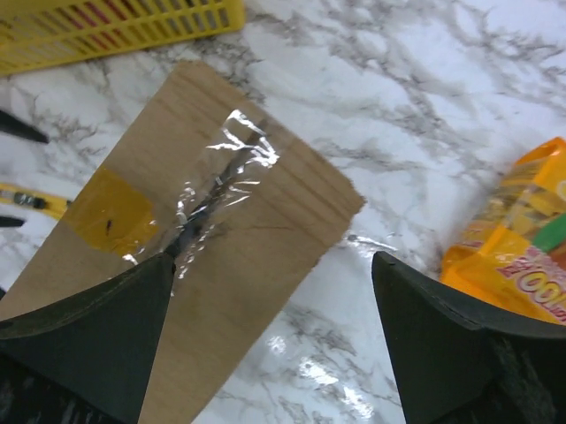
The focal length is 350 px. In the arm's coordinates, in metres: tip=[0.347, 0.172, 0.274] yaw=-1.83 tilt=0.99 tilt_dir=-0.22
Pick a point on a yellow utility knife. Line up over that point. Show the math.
Yellow utility knife: pixel (51, 205)
Spot straight below the gripper: (284, 258)
Error right in the picture ≈ -0.300 m
Error up in the picture ≈ 0.066 m
Picture right, in the arm's axes = (cos(yaw), sin(yaw)) = (cos(-1.83), sin(-1.83)) = (-0.256, -0.967)
Picture up, in the arm's axes = (-sin(yaw), cos(yaw)) = (0.967, -0.256)
Move = error right * picture right + error up * picture up = -0.300 * (-0.256, -0.967) + 0.066 * (0.967, -0.256) = (0.141, 0.273) m
Target = tip + move = (0.347, 0.172) + (0.141, 0.273) = (0.488, 0.445) m
Distance to move = sqrt(0.141^2 + 0.273^2) = 0.307 m
Already lined up (within 0.02 m)? 0.307 >= 0.02, so no
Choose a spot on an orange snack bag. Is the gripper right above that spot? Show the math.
Orange snack bag: pixel (506, 261)
Spot straight below the gripper: (284, 258)
Error right in the picture ≈ 0.195 m
Error up in the picture ≈ -0.007 m
Picture right, in the arm's axes = (cos(yaw), sin(yaw)) = (cos(-1.83), sin(-1.83)) = (-0.256, -0.967)
Picture up, in the arm's axes = (-sin(yaw), cos(yaw)) = (0.967, -0.256)
Move = error right * picture right + error up * picture up = 0.195 * (-0.256, -0.967) + (-0.007) * (0.967, -0.256) = (-0.057, -0.187) m
Target = tip + move = (0.347, 0.172) + (-0.057, -0.187) = (0.290, -0.015) m
Distance to move = sqrt((-0.057)^2 + (-0.187)^2) = 0.195 m
Lined up (within 0.02 m)? 0.195 >= 0.02, so no
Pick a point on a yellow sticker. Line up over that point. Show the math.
Yellow sticker: pixel (110, 215)
Spot straight below the gripper: (284, 258)
Error right in the picture ≈ -0.116 m
Error up in the picture ≈ 0.029 m
Picture right, in the arm's axes = (cos(yaw), sin(yaw)) = (cos(-1.83), sin(-1.83)) = (-0.256, -0.967)
Picture up, in the arm's axes = (-sin(yaw), cos(yaw)) = (0.967, -0.256)
Move = error right * picture right + error up * picture up = -0.116 * (-0.256, -0.967) + 0.029 * (0.967, -0.256) = (0.058, 0.105) m
Target = tip + move = (0.347, 0.172) + (0.058, 0.105) = (0.405, 0.277) m
Distance to move = sqrt(0.058^2 + 0.105^2) = 0.120 m
Already lined up (within 0.02 m)? 0.120 >= 0.02, so no
